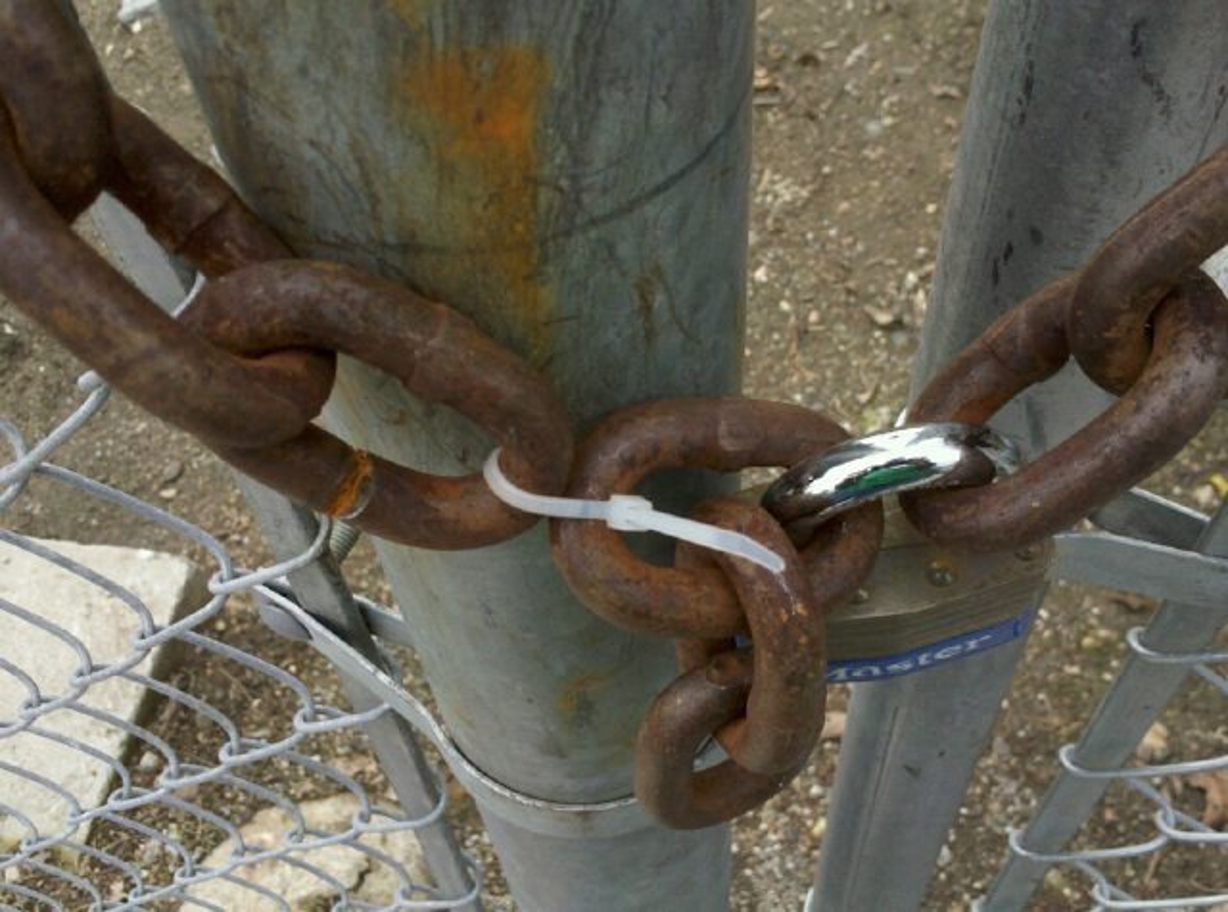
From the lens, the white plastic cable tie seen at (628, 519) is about 273 millimetres away.
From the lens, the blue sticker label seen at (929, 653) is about 334 millimetres away.
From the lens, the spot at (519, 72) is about 241 millimetres away.
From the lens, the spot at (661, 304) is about 282 millimetres away.
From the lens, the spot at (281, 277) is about 247 millimetres away.
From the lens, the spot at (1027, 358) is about 290 millimetres away.
